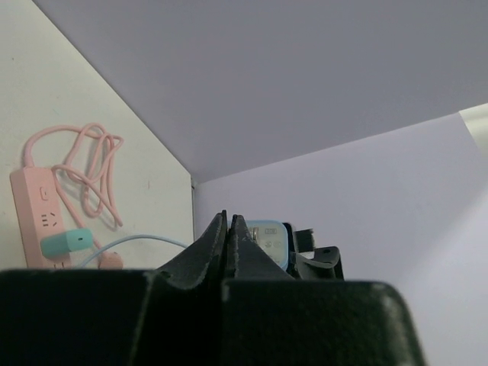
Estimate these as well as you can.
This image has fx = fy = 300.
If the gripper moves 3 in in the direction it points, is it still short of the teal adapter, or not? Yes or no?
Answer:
yes
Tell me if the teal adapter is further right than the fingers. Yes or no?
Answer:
no
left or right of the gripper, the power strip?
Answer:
The power strip? left.
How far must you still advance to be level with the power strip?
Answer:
The power strip: 5.1 in.
